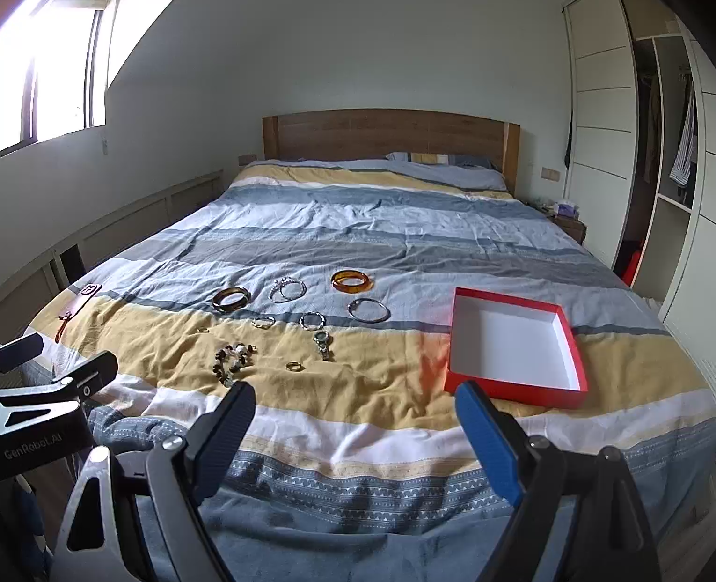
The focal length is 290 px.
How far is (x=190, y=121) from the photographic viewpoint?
1.55 m

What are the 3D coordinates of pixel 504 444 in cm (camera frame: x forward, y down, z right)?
(7.0, 4.6, 4.5)

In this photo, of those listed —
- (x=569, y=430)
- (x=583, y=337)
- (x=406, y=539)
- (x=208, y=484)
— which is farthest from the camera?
(x=583, y=337)

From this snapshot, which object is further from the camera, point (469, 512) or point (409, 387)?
point (409, 387)

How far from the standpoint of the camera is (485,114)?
5.288 ft

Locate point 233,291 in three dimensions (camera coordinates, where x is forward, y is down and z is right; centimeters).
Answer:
(53.4, 0.0, -24.7)

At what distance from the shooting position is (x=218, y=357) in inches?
14.05

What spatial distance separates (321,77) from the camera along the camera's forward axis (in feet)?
5.41

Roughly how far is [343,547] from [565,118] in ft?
8.45

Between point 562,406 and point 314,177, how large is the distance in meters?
1.58

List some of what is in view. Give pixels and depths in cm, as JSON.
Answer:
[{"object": "red box", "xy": [516, 347], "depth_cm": 39.9}]

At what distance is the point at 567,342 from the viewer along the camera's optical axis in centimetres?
36.6

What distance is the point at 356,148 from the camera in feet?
6.04

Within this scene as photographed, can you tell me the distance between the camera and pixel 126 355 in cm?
36.7

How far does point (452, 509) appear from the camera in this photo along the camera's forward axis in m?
0.20

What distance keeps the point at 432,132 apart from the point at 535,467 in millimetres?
2057

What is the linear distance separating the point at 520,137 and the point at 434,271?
1.81 meters

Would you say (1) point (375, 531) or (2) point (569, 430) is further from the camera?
(2) point (569, 430)
